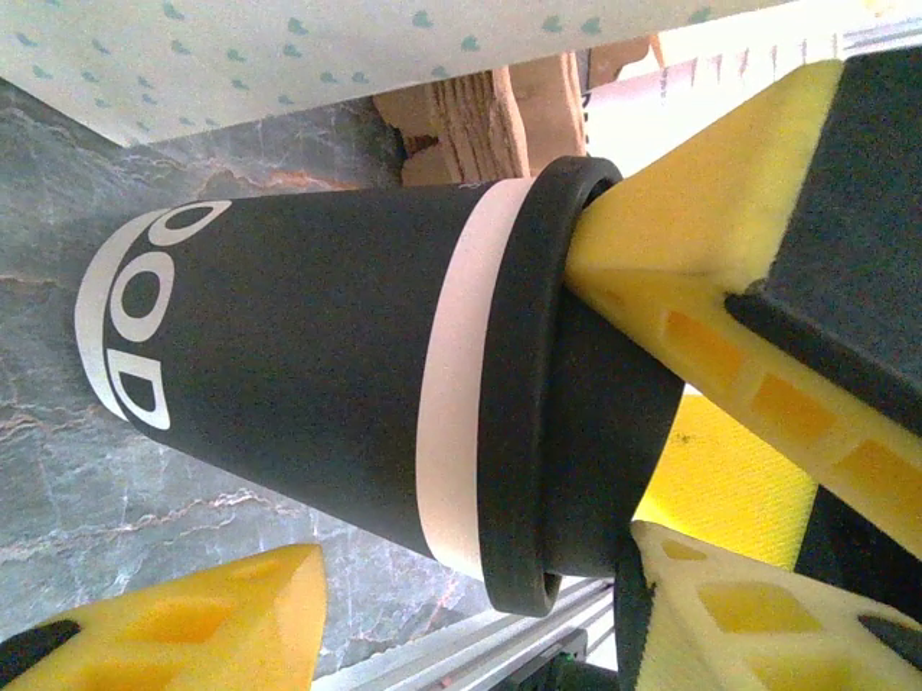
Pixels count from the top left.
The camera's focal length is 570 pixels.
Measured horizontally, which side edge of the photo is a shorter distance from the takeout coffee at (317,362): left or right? left
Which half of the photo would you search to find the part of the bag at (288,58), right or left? left
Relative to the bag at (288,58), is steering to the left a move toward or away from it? toward
